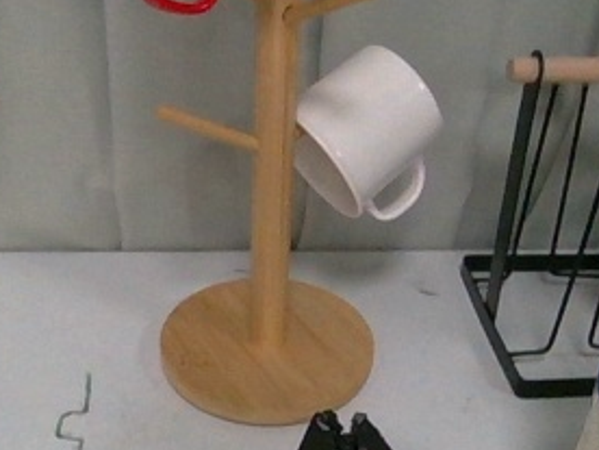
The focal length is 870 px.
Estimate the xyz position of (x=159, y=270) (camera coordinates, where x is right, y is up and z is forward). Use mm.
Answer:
(-97, -31, 594)

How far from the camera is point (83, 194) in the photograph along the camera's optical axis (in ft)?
1.872

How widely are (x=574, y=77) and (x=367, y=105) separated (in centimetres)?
11.3

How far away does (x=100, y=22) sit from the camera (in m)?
0.499

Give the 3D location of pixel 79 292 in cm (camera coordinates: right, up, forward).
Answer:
(-14.7, -4.5, 57.0)

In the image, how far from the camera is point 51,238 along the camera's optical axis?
597 millimetres

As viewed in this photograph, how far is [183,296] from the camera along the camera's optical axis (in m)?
0.571

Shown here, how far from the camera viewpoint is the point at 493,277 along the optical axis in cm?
54.2

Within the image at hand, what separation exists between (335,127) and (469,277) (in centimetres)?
19.3

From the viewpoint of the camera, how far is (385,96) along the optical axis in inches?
17.95

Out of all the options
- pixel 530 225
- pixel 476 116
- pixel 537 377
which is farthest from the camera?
pixel 530 225

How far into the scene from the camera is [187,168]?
0.559 m

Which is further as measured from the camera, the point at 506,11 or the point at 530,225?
the point at 530,225

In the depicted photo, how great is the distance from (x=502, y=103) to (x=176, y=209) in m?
0.224

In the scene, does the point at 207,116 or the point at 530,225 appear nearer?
the point at 207,116

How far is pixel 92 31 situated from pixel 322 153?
15.5 centimetres

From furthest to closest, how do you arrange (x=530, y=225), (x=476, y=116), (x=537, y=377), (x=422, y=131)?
1. (x=530, y=225)
2. (x=476, y=116)
3. (x=537, y=377)
4. (x=422, y=131)

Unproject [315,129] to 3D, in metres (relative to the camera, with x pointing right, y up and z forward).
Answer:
(0.008, 0.049, 0.444)

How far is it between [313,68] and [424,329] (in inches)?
6.98

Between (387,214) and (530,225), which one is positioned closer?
(387,214)

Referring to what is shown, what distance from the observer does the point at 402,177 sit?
0.507 m

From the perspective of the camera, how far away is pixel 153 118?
0.529 meters

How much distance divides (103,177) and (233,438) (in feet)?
0.655
